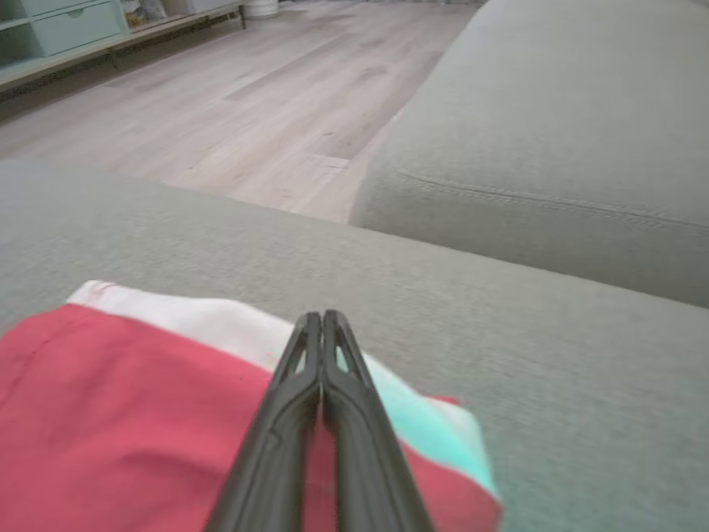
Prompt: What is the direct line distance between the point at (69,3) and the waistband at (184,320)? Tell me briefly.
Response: Best guess: 85.6 in.

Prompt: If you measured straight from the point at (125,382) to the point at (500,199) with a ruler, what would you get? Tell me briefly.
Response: My estimate is 13.2 in.

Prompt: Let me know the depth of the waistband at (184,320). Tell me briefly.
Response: Its depth is about 4.8 in.

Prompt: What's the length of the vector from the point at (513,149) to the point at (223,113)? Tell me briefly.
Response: roughly 51.7 in

